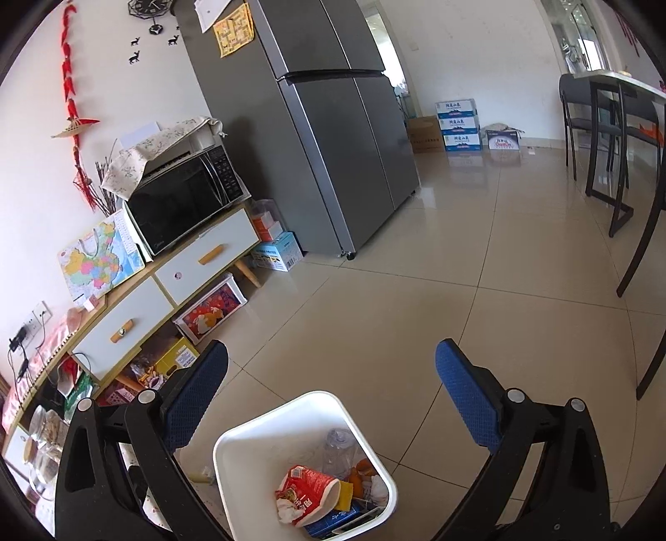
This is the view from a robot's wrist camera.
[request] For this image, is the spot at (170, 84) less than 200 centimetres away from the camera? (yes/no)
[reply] Yes.
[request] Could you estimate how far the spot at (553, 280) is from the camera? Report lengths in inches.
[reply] 24.0 inches, roughly.
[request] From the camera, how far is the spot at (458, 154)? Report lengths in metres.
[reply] The spot at (458, 154) sits about 2.072 metres away.
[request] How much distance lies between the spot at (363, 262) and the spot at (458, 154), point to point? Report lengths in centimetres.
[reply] Estimated: 182.1 centimetres.
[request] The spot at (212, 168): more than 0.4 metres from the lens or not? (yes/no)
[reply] Yes.
